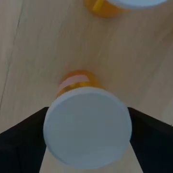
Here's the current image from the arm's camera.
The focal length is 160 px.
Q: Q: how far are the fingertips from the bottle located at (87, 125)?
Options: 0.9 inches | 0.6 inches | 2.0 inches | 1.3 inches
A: 1.3 inches
